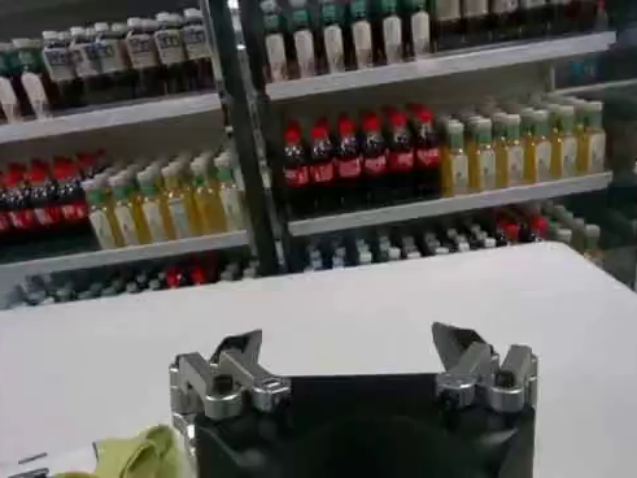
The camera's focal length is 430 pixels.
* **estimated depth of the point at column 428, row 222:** 54.0 inches.
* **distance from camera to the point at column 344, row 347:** 18.3 inches.
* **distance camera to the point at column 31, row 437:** 15.9 inches.
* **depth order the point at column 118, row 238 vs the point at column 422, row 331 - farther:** The point at column 118, row 238.
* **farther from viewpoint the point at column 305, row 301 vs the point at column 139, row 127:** The point at column 139, row 127.
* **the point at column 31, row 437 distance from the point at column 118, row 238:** 34.5 inches.
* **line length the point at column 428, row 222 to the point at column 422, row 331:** 37.3 inches.
